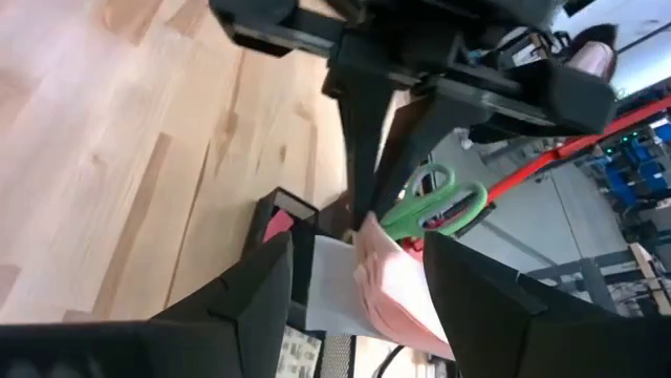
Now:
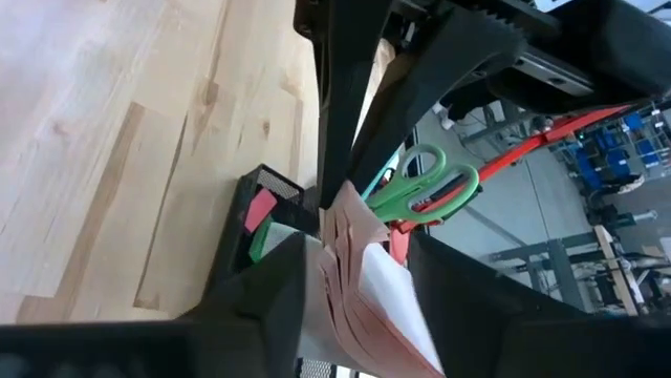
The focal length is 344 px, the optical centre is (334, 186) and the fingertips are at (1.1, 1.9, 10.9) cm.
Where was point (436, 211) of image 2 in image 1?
[447, 228]
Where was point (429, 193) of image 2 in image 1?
[439, 211]
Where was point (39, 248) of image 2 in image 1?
[78, 268]
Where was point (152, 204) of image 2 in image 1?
[178, 224]
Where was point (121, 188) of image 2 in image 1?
[150, 210]
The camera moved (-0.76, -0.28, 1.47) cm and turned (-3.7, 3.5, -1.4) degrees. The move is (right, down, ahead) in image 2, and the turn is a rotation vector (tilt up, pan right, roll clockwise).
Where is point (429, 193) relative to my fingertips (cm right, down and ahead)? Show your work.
In image 1: (439, 211)
Lens distortion: small
Corrected for the turn = (439, 211) rotated by (3.7, -3.5, 1.4) degrees = (416, 191)
Parallax in x = 416 − 429 = -13 px
Pixels from centre = 416 − 334 = 82 px
Depth = (focal length × move right − pixels from centre × move ahead) ÷ parallax = (344 × (-0.76) − 82 × 1.47) ÷ (-13) = (-261.44 − 120.54) ÷ (-13) = -381.98 ÷ (-13) = 29.4 cm
Right of the camera = (x − centre x) × depth ÷ focal length = (429 − 334) × 29.4 ÷ 344 = 8.1 cm
Down from the camera = (y − centre y) × depth ÷ focal length = (193 − 186) × 29.4 ÷ 344 = 0.6 cm
Offset = (right, down, depth) − fingertips = (8.1, 0.6, 29.4) − (1.1, 1.9, 10.9) = (7.0, -1.3, 18.5) cm
Between the fingers? no
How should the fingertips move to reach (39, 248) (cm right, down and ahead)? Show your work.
In image 1: (78, 268)
Lens distortion: small
Corrected for the turn = (78, 268) rotated by (3.7, -3.5, 1.4) degrees = (46, 242)
Parallax in x = 46 − 39 = 7 px, too small to triangulate
Depth by eye ≈ 20.5 cm
Right of the camera ≈ -17.8 cm
Down from the camera ≈ 3.7 cm
Offset = (right, down, depth) − fingertips = (-17.8, 3.7, 20.5) − (1.1, 1.9, 10.9) = (-18.9, 1.8, 9.6) cm
Between the fingers? no
